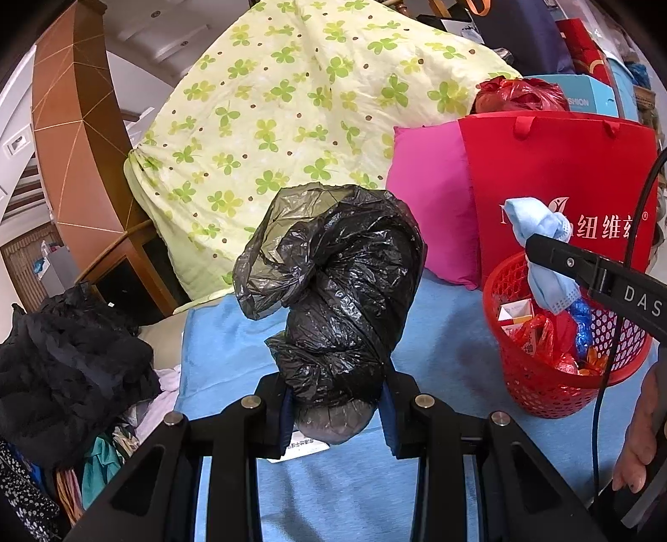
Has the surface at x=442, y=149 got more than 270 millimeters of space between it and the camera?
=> Yes
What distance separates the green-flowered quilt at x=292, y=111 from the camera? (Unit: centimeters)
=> The camera is 87.6 centimeters from the green-flowered quilt at x=292, y=111.
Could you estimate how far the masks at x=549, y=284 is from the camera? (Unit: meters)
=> 0.120 meters from the camera.
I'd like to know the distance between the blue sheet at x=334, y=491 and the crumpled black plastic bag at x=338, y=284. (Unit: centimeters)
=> It's about 31.3 centimeters.
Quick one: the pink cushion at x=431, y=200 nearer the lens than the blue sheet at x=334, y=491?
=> No
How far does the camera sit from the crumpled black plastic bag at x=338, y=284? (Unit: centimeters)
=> 9.3 centimeters.
